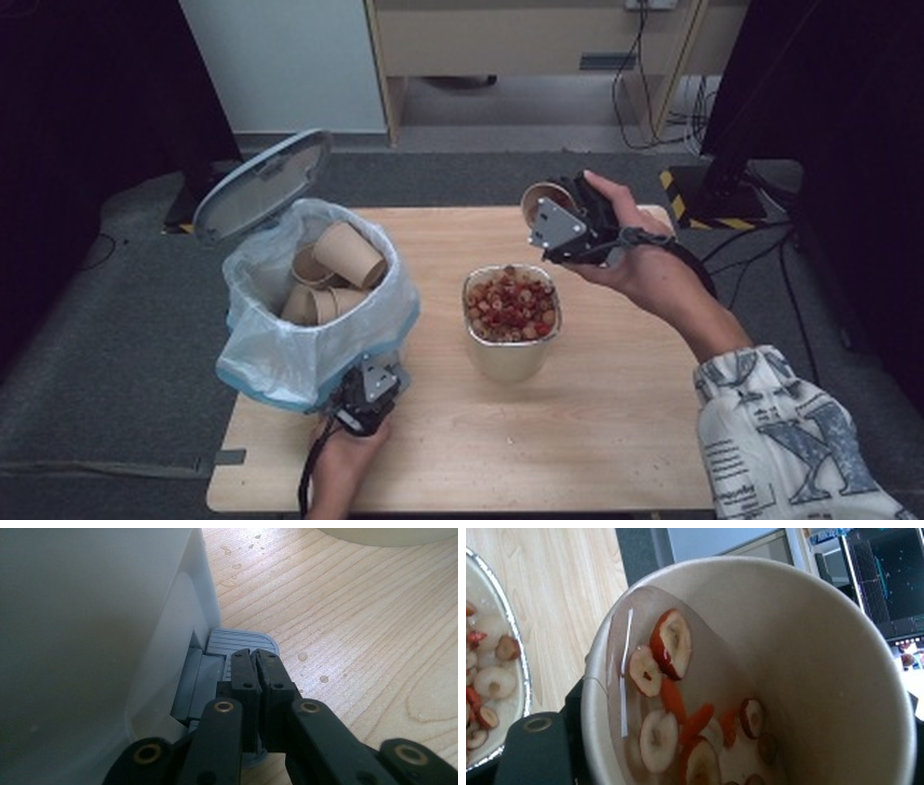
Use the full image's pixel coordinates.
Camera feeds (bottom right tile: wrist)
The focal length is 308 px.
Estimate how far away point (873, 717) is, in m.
0.08
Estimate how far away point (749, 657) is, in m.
0.13
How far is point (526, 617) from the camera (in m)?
0.35
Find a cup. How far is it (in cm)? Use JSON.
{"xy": [825, 686], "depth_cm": 9.6}
